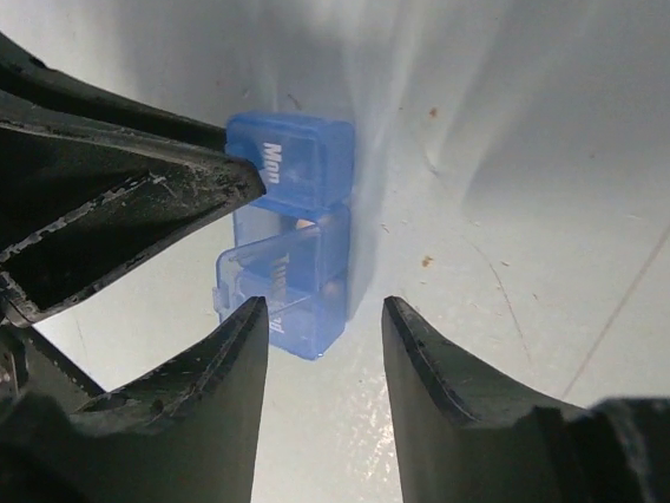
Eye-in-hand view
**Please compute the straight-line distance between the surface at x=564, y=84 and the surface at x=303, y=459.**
About 20.2 centimeters, straight-line.

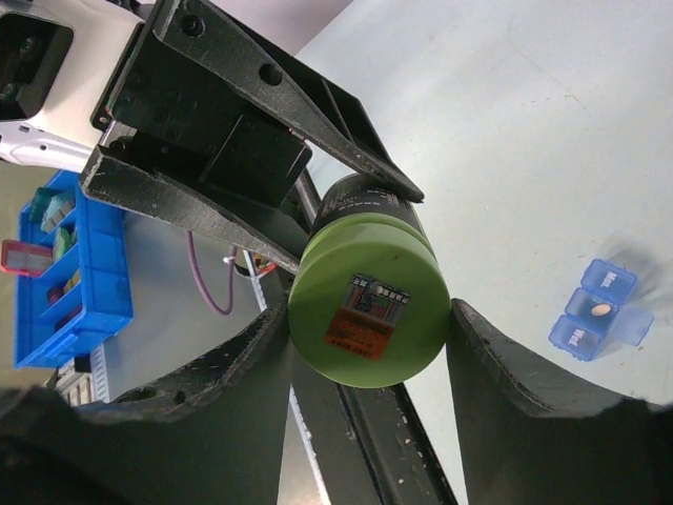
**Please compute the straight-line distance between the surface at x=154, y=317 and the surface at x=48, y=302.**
About 25.9 centimeters, straight-line.

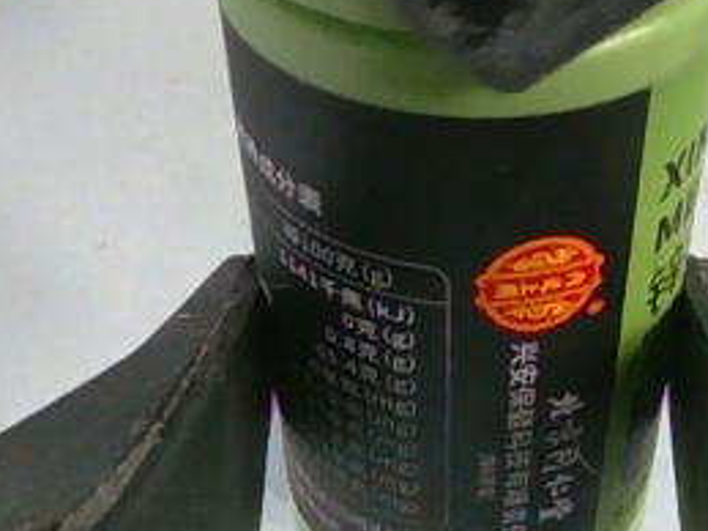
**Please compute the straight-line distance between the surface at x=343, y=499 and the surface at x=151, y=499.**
About 1.4 centimeters, straight-line.

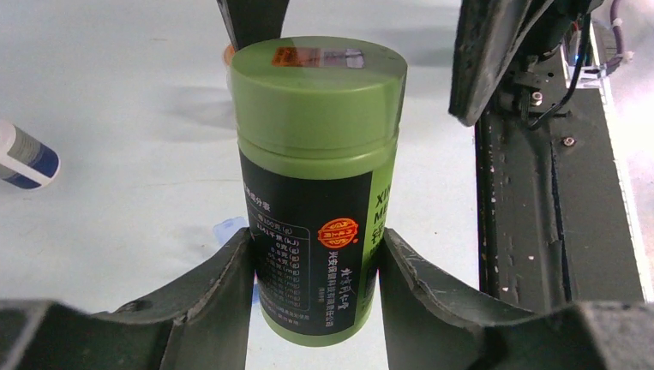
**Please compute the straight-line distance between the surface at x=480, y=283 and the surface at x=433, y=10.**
About 33.2 centimeters, straight-line.

